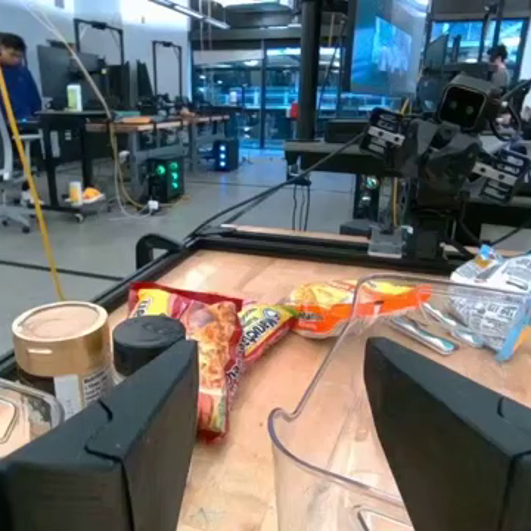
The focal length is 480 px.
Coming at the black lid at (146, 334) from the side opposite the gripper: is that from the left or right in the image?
Left.
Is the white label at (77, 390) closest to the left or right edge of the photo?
Left.
